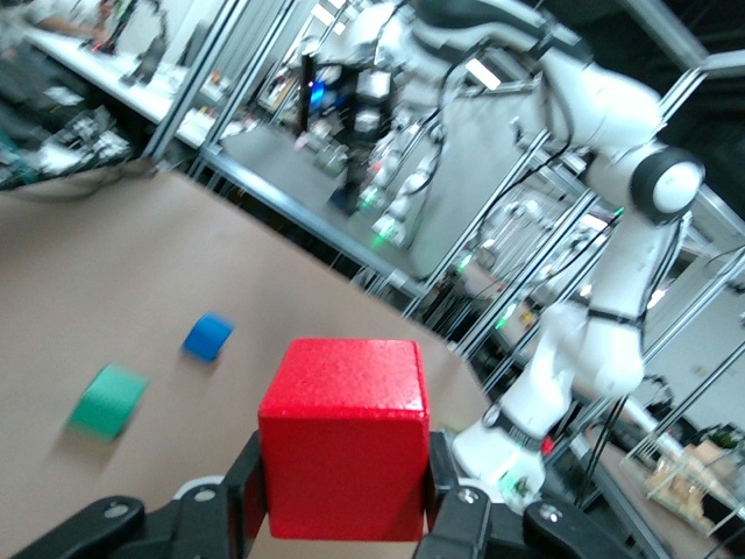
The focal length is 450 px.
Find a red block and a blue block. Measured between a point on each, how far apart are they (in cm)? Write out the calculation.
Red block: pixel (342, 410), depth ≈ 13.0 cm
Blue block: pixel (205, 340), depth ≈ 69.4 cm
Difference across the image ≈ 25.8 cm
Depth difference = 69.4 - 13.0 = 56.4 cm
Total distance = √(difference across the image² + depth difference²) = √(25.8² + 56.4²) = 62.0 cm
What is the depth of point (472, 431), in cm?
94.9
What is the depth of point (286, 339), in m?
0.93
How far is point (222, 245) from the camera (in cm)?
113.8
